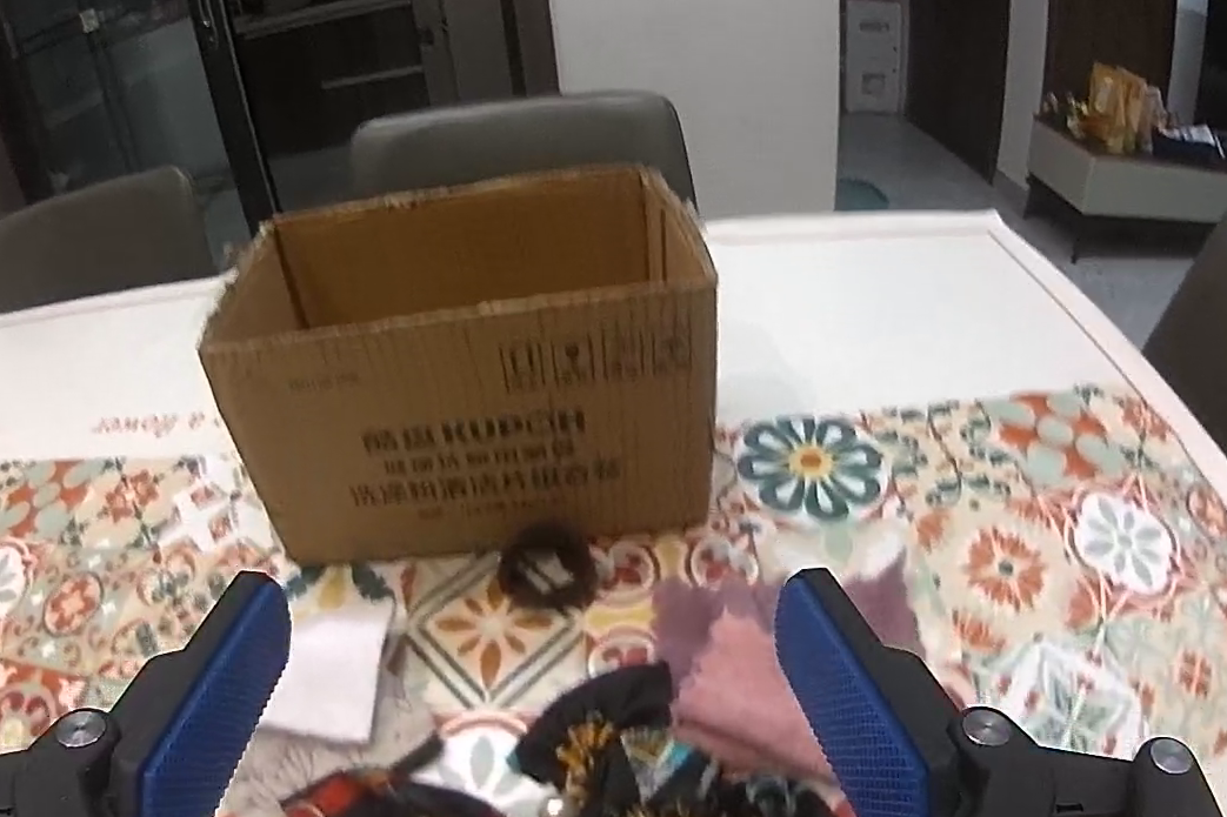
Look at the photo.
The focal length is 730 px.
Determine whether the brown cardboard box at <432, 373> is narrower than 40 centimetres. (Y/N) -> Y.
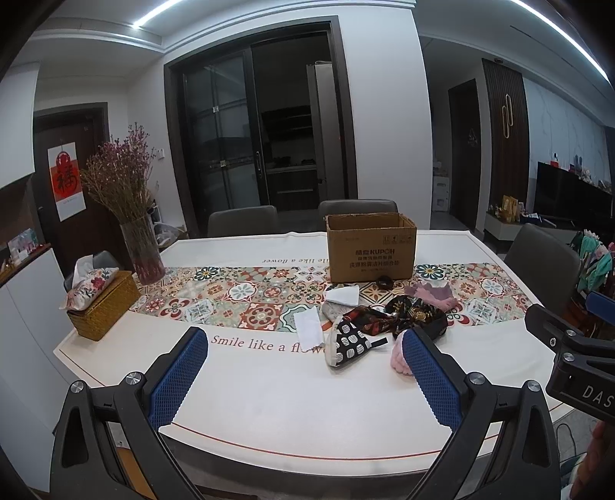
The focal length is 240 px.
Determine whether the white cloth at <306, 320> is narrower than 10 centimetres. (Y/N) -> Y.
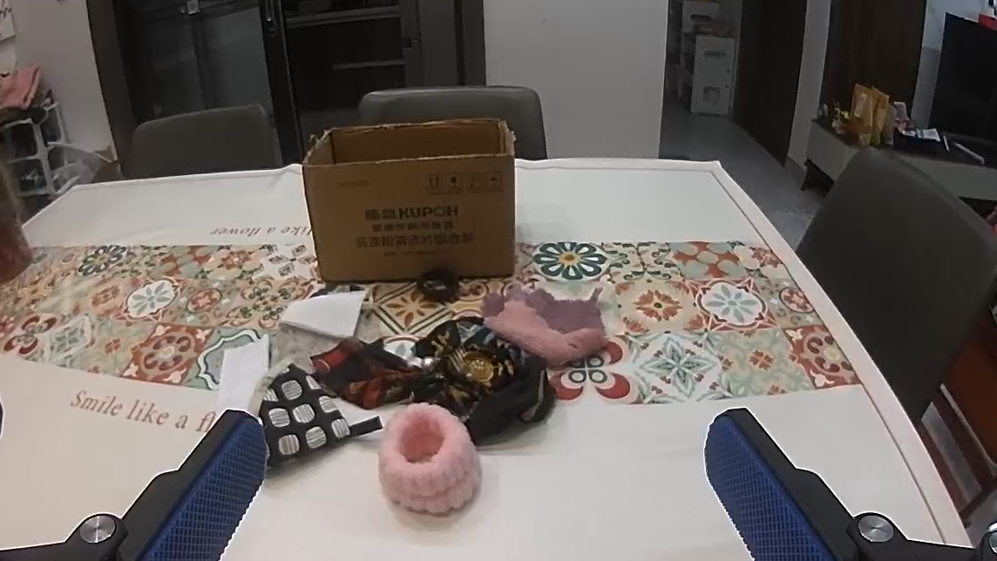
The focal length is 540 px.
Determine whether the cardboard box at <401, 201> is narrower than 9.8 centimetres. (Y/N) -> N.
